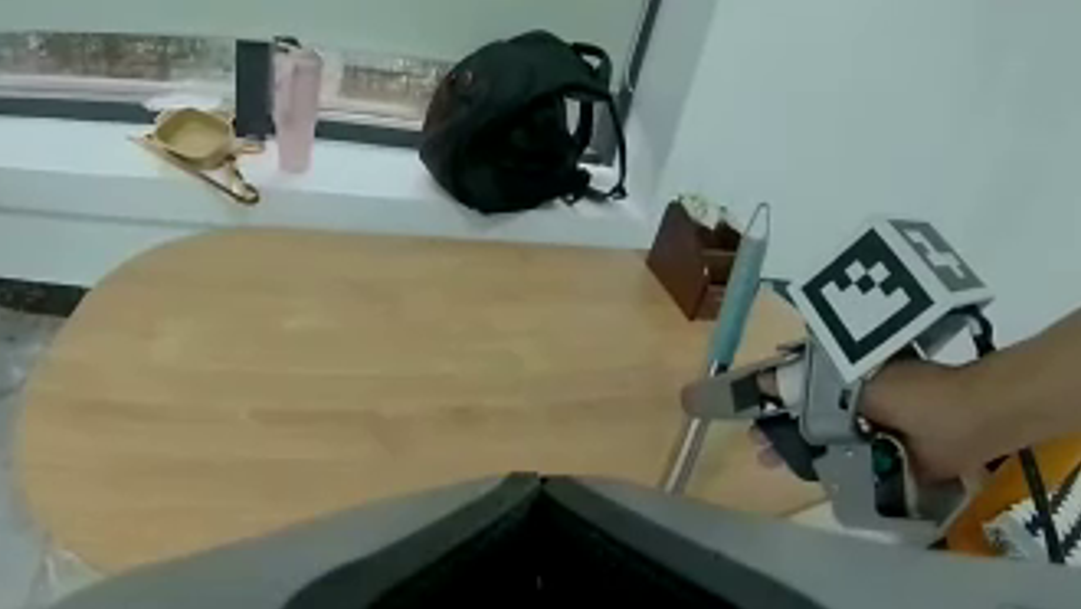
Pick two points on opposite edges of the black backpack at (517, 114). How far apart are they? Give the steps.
Real size ≈ 33.6 cm
Opposite edges: (507, 41), (530, 206)
Size in the image = √((530 − 507)² + (206 − 41)²) = 167 px
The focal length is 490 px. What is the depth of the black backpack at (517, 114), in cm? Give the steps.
Depth = focal length × real size ÷ size in the image = 490 × 33.6 ÷ 167 = 98.6 cm
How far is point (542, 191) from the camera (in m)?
1.024
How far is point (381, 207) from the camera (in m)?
0.963
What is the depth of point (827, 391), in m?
0.235
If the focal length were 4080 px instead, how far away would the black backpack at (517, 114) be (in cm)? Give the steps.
Depth = focal length × real size ÷ size in the image = 4080 × 33.6 ÷ 167 = 820.9 cm
